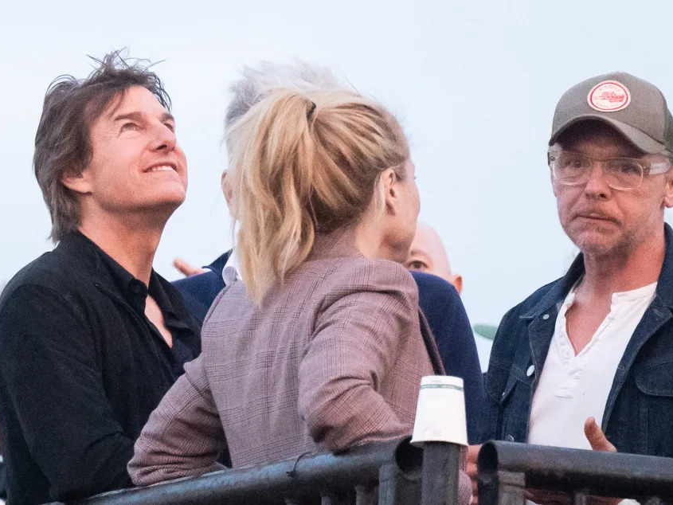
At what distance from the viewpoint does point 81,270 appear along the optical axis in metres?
7.25

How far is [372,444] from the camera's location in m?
4.28

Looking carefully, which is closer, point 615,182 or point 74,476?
point 74,476

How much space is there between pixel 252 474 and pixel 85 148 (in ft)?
12.2

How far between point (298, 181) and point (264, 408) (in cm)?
57

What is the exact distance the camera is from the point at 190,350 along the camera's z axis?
7785mm

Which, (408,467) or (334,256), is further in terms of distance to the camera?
(334,256)

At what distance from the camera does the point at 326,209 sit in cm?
536

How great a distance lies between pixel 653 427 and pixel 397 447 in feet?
10.2

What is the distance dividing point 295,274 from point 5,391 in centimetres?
165

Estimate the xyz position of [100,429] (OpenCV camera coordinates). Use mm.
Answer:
(-631, 474, 6129)

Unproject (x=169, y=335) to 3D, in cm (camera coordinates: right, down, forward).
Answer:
(-58, 29, 789)

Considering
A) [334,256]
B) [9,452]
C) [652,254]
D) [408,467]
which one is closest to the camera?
[408,467]

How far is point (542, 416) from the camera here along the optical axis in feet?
25.1

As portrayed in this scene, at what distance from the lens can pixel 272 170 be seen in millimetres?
5324

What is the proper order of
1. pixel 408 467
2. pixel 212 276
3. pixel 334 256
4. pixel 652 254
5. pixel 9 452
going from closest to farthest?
pixel 408 467 → pixel 334 256 → pixel 9 452 → pixel 652 254 → pixel 212 276

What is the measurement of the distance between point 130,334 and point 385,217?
1.45 metres

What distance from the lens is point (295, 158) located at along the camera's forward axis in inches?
209

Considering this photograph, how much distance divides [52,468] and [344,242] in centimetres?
118

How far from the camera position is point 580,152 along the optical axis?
26.0 ft

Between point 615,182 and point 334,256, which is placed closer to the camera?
point 334,256

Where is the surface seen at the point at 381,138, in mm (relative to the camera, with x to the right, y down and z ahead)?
(108, -272, 5449)

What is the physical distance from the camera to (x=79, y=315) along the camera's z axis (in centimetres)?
673
